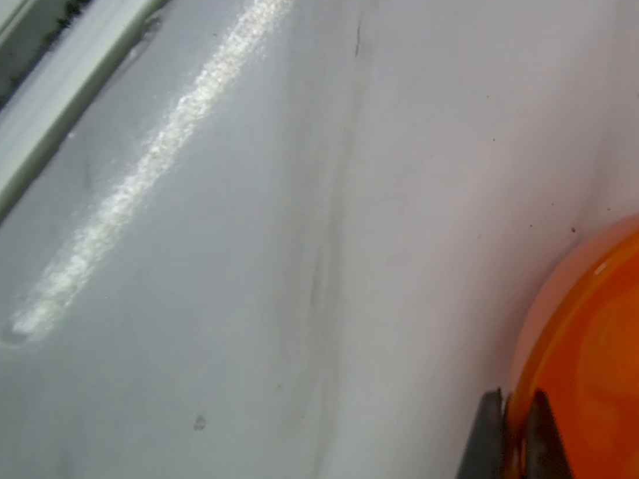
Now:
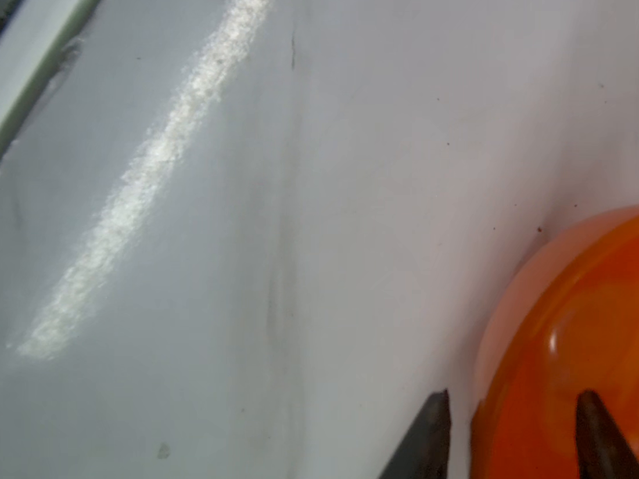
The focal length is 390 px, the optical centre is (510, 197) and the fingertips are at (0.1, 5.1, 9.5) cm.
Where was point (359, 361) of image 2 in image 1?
[395, 347]
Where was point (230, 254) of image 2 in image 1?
[280, 230]
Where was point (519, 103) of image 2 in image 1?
[561, 106]
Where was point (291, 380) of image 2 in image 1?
[328, 359]
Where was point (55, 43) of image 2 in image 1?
[140, 14]
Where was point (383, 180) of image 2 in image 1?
[430, 169]
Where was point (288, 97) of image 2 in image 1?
[350, 82]
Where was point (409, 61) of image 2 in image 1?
[463, 57]
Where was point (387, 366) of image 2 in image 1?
[422, 354]
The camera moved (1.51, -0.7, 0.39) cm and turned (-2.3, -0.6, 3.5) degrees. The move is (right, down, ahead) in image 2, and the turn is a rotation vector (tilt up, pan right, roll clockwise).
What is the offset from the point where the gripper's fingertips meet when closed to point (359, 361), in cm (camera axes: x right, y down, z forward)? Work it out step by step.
In image 1: (395, 347)
Lens distortion: small
With the camera's turn undone = (395, 347) rotated by (2.3, 0.6, -3.5) degrees = (410, 335)
Shift in x = 410 - 359 = 51 px
Pixels from centre = 410 - 510 = -100 px
Depth = (focal length * move right - pixels from centre * move ahead) / shift = (390 * 1.51 - (-100) * 0.39) / 51 = (588.9 - (-39)) / 51 = 627.9 / 51 = 12.3 cm
Right of the camera ≈ -4.8 cm
Down from the camera ≈ 4.8 cm
From the fingertips = (right, down, depth) - fingertips = (-4.8, 4.8, 12.3) - (0.1, 5.1, 9.5) = (-4.9, -0.3, 2.8) cm
Would the fingertips close on that exact spot? no
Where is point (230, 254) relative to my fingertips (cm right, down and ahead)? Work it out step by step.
In image 1: (280, 230)
Lens distortion: small
With the camera's turn undone = (280, 230) rotated by (2.3, 0.6, -3.5) degrees = (288, 228)
Shift in x = 288 - 230 = 58 px
Pixels from centre = 288 - 510 = -222 px
Depth = (focal length * move right - pixels from centre * move ahead) / shift = (390 * 1.51 - (-222) * 0.39) / 58 = (588.9 - (-86.58)) / 58 = 675.48 / 58 = 11.6 cm
Right of the camera = (x - centre x) * depth / focal length = (230 - 510) * 11.6 / 390 = -8.3 cm
Down from the camera = (y - centre y) * depth / focal length = (254 - 197) * 11.6 / 390 = 1.7 cm
From the fingertips = (right, down, depth) - fingertips = (-8.3, 1.7, 11.6) - (0.1, 5.1, 9.5) = (-8.4, -3.4, 2.1) cm
Would the fingertips close on that exact spot? no
